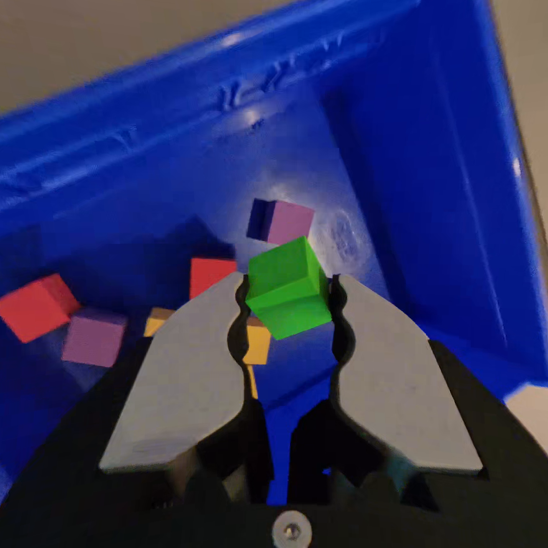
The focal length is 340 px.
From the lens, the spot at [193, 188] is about 8.5 inches away.
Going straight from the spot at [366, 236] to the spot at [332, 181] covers 1.8 inches.
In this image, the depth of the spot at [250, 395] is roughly 3.0 inches.
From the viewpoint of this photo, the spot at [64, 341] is 8.3 inches away.
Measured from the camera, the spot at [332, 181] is 9.2 inches away.
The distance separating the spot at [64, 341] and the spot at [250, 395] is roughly 7.2 inches.
